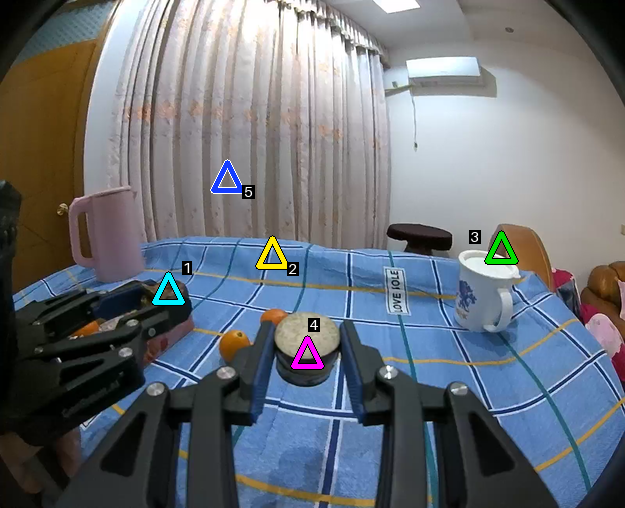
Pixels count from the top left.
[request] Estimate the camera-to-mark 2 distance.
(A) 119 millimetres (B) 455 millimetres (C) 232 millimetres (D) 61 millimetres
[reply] (B)
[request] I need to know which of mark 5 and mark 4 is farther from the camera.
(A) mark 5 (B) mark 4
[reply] (A)
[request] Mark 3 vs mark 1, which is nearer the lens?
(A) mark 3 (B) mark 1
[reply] (B)
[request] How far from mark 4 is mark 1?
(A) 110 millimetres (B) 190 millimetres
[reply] (A)
